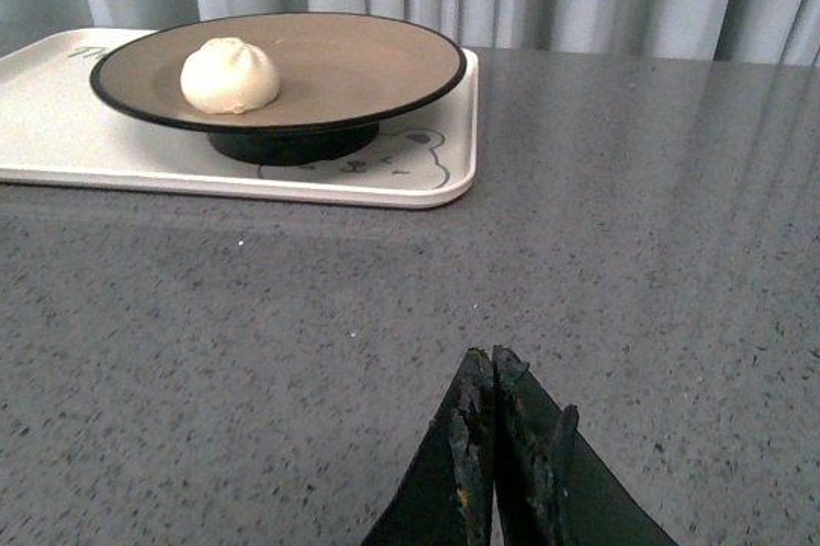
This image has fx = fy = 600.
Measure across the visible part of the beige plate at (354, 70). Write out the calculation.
Physical span: about 21.8 cm
Edge pixels: (91, 74), (463, 74)
Span in pixels = 463 - 91 = 372 px
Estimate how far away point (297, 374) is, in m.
0.23
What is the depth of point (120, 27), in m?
0.61
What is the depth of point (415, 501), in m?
0.07
